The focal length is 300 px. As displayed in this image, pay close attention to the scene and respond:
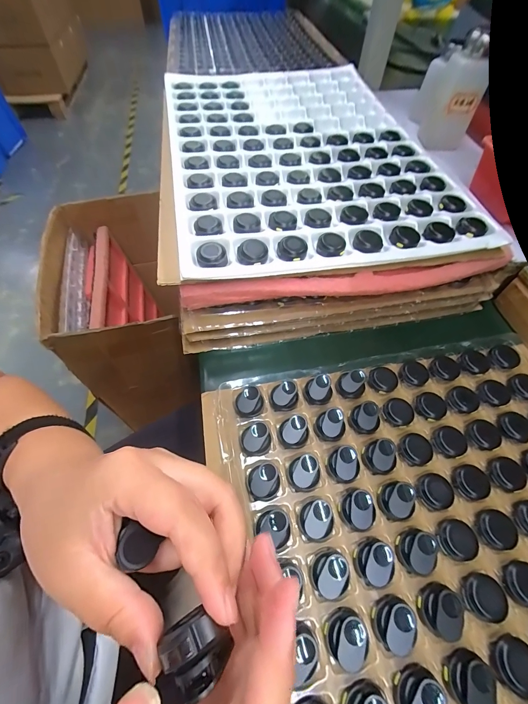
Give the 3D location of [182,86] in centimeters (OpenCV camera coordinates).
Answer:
(-13.6, -44.0, 49.9)

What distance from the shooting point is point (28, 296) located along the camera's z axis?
1330 mm

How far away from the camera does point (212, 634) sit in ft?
0.39

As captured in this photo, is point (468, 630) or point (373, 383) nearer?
point (468, 630)

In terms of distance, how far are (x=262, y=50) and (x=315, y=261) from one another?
61.4 centimetres

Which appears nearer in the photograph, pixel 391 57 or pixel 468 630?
pixel 468 630

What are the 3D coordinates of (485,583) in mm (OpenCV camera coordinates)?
(169, 176, 229)

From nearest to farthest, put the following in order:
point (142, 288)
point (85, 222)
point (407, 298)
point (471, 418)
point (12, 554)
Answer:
point (12, 554) → point (471, 418) → point (407, 298) → point (85, 222) → point (142, 288)

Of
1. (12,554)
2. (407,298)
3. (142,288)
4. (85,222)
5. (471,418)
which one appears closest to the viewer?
(12,554)

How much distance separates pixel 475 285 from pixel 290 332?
22.7 cm

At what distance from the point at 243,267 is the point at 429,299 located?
0.728 ft

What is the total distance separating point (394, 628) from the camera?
20.6 centimetres

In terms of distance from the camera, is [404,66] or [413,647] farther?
[404,66]

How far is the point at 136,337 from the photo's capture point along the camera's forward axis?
1.796ft

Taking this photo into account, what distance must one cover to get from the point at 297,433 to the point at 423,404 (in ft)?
0.45

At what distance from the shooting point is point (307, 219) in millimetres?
333

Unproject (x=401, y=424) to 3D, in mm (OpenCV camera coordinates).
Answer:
(136, 71, 297)

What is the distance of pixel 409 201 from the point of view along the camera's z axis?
14.05 inches

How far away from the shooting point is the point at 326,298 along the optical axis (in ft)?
1.11

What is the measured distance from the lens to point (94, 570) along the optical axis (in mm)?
133

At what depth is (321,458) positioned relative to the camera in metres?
0.28

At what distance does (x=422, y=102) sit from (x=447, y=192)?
0.788ft

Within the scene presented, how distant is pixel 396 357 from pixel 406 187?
0.697 ft
